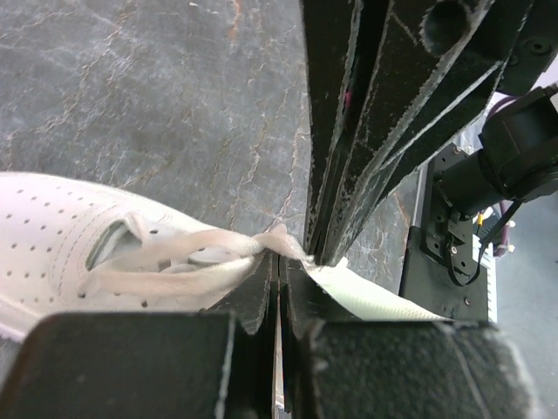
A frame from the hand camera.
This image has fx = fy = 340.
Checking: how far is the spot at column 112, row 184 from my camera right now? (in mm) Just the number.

242

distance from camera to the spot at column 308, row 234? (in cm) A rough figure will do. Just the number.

11

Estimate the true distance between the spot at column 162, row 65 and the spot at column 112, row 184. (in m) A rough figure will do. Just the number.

0.13

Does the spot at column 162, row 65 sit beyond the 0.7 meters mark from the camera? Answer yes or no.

no

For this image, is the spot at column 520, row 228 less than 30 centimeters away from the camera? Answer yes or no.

no

